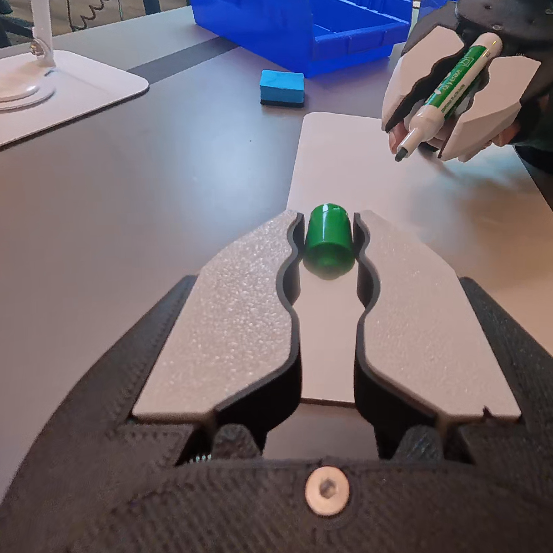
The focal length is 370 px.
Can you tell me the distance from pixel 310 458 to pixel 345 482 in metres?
0.131

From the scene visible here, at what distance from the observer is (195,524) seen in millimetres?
52

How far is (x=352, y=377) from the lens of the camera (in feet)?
0.639

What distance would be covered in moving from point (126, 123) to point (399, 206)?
272 millimetres

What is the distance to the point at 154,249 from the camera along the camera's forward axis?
0.840 feet

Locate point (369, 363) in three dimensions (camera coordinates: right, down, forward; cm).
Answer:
(1.9, 1.7, 7.3)

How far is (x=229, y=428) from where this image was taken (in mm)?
65

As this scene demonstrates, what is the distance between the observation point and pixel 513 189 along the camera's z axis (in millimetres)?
306

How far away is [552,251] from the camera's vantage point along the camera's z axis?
0.255m

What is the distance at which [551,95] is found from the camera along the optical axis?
0.256 meters

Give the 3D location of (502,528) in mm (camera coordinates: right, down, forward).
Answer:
(29, 32, 46)

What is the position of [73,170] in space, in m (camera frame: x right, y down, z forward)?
(-0.157, -0.087, 0.312)

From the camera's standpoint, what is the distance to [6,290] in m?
0.235

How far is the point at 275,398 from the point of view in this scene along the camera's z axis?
74mm
